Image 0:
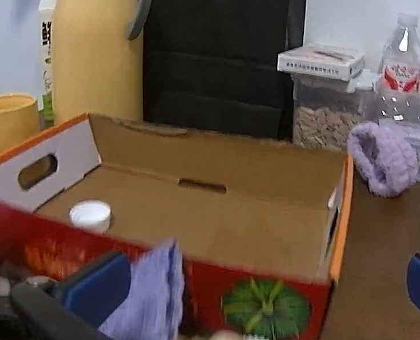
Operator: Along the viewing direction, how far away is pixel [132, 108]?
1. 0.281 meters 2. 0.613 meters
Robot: 2
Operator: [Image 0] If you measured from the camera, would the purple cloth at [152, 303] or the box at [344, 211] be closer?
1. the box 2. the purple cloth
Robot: 2
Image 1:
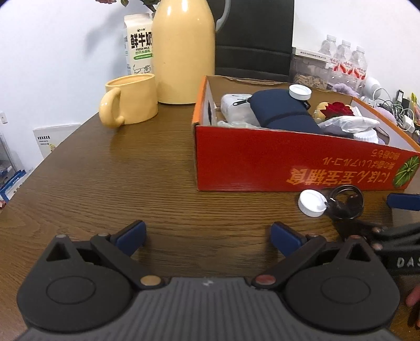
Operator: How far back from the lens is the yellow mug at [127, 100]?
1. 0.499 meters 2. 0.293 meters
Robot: 2
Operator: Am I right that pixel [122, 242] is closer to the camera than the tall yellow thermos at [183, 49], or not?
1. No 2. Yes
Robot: 2
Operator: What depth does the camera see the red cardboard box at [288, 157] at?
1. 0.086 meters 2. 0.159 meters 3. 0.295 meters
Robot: 2
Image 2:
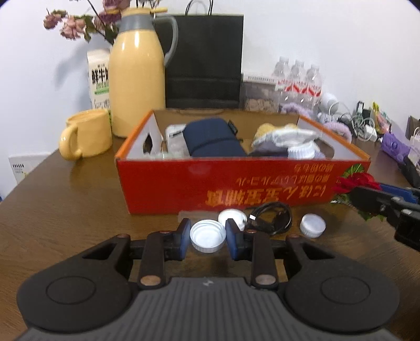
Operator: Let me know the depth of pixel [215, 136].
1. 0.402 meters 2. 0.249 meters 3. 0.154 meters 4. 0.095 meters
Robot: 2
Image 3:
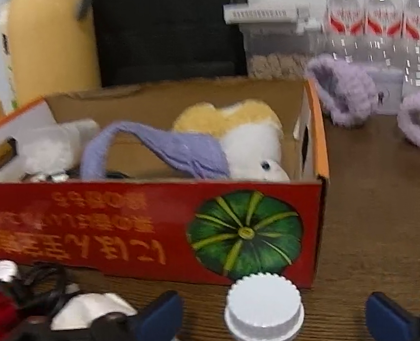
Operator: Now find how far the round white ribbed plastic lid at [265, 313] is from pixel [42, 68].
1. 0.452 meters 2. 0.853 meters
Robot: 1
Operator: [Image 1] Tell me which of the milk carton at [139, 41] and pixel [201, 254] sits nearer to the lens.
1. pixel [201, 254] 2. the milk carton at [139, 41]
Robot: 1
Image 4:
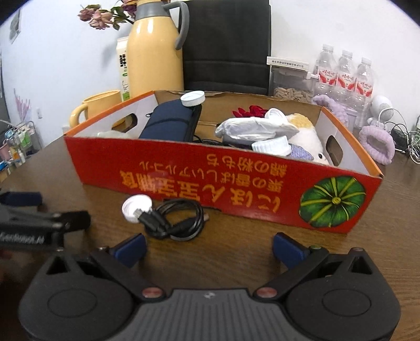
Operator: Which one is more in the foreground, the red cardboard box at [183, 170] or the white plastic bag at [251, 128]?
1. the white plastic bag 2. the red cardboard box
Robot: 2
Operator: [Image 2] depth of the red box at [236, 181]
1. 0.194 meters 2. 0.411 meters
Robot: 1
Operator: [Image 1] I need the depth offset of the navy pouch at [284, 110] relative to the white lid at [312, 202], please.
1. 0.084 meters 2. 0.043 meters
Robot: 2
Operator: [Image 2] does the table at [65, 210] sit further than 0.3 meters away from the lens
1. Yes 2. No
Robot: 2
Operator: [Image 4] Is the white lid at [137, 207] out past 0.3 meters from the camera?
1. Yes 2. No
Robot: 2
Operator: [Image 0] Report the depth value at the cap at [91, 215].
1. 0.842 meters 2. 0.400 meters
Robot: 2
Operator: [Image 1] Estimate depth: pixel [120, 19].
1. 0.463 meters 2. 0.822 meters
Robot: 1
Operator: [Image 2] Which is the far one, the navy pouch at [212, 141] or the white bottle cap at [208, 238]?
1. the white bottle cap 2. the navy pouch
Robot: 2
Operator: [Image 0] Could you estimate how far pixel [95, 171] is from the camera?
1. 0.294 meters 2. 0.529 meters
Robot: 2
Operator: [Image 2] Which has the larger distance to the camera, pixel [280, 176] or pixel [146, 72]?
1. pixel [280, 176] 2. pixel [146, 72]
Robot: 2
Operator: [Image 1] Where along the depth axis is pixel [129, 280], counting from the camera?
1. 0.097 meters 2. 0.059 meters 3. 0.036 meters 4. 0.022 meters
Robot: 2
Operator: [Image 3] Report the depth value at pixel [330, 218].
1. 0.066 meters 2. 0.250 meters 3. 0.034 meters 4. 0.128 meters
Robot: 2
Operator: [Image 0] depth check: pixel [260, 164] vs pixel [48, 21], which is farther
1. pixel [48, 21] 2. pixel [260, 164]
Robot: 1
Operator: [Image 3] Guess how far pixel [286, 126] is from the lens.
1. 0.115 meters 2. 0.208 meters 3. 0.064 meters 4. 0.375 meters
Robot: 4
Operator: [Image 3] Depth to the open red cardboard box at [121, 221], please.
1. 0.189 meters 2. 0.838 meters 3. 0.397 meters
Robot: 1
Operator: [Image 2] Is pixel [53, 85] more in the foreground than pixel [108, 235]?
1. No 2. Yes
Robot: 1
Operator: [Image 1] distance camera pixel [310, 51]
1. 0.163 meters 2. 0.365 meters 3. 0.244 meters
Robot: 2
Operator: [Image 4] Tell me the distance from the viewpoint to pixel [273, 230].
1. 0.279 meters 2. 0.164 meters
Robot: 2
